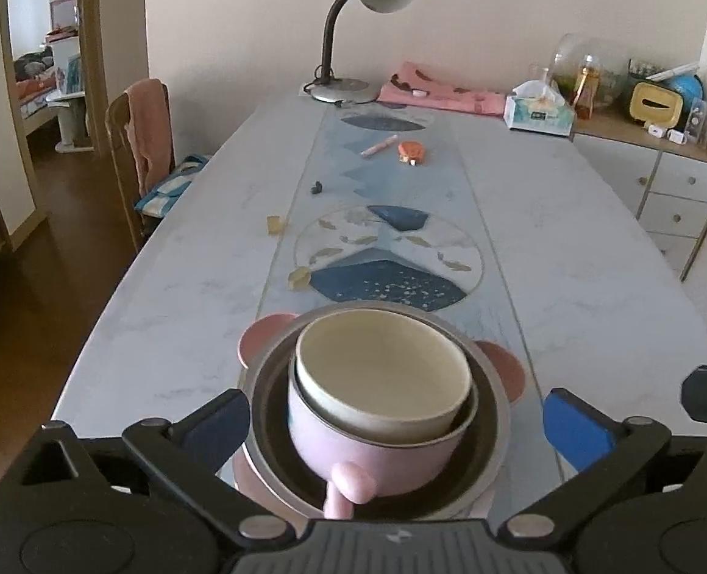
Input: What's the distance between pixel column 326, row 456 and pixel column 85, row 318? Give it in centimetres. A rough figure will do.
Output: Around 163 cm.
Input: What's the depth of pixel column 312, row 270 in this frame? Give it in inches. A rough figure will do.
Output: Maybe 22 in.
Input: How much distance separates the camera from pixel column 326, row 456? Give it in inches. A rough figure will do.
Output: About 10 in.
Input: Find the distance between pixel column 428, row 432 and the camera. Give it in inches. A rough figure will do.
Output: Somewhere near 10 in.
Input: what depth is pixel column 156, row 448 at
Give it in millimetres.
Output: 84 mm.
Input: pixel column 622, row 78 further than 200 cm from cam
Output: no
